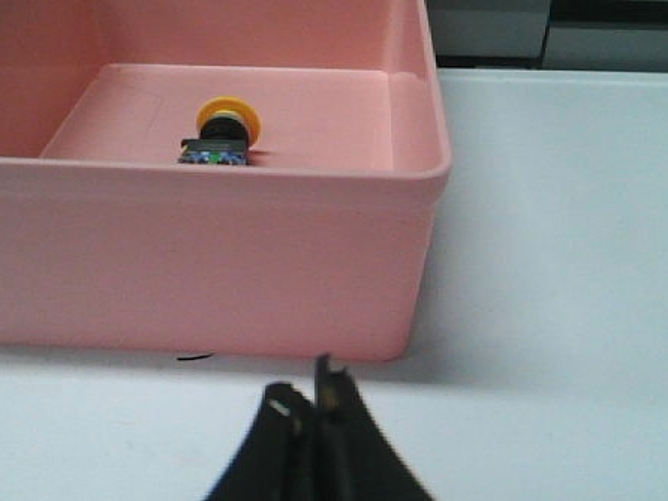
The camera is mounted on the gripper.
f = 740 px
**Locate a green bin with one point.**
not in this picture

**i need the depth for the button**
41.7 cm

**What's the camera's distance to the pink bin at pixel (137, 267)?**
28.7 cm

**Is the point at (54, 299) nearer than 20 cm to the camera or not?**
no

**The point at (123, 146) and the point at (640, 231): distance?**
30.9 cm

